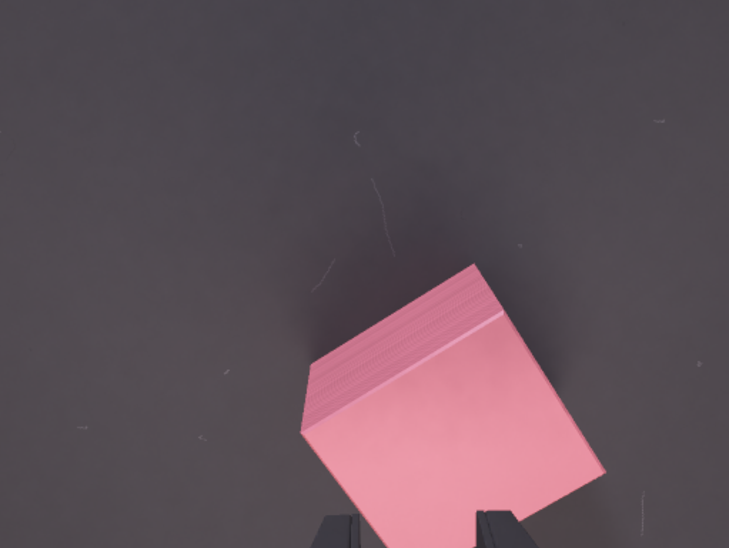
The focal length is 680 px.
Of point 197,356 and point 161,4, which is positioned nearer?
point 161,4

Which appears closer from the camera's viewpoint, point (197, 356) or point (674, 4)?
point (674, 4)

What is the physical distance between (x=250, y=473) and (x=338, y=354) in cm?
6.1

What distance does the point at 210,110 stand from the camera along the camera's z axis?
0.720ft

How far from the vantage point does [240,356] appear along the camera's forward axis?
243mm

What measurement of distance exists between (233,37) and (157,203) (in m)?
0.060

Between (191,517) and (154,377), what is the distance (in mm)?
58

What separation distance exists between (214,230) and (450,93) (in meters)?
0.091

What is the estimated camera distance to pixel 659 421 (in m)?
0.253

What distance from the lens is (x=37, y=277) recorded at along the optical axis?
23.4 centimetres

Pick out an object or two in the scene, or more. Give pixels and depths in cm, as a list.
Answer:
- box [442, 424]: 19.6 cm

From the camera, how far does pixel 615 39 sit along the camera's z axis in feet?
0.705

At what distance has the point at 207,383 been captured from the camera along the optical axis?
9.69 inches

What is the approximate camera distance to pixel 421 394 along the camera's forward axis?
0.193m

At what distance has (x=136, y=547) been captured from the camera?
0.868 feet

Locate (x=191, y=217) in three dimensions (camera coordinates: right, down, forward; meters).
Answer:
(-0.058, -0.019, 0.229)

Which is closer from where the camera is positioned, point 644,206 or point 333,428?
point 333,428

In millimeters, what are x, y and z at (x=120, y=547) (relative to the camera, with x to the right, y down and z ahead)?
(-93, 104, 264)
